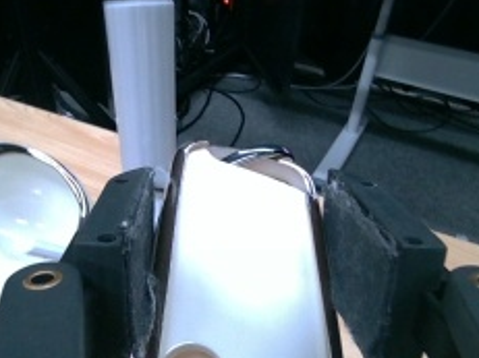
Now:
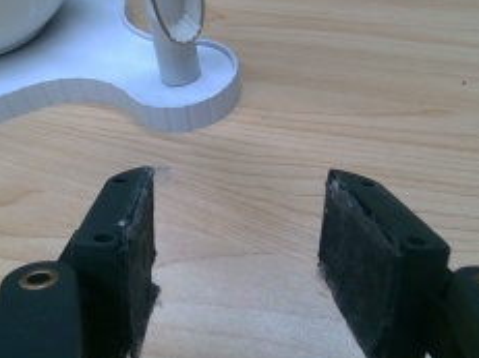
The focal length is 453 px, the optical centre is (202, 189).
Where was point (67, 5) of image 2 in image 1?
hidden
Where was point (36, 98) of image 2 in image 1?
out of view
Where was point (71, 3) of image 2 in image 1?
hidden
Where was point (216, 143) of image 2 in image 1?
out of view
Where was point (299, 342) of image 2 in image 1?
out of view
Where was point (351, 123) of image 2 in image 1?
out of view
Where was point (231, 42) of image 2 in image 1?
hidden
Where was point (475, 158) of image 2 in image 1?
out of view
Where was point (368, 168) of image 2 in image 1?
out of view
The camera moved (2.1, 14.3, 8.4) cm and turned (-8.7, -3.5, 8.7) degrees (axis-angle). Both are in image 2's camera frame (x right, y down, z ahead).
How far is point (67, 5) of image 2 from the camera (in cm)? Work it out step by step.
In image 1: hidden, so can't triangulate
Depth by eye ≈ 29.4 cm
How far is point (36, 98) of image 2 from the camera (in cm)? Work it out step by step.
In image 1: out of view, so can't triangulate
Depth by eye ≈ 24.3 cm
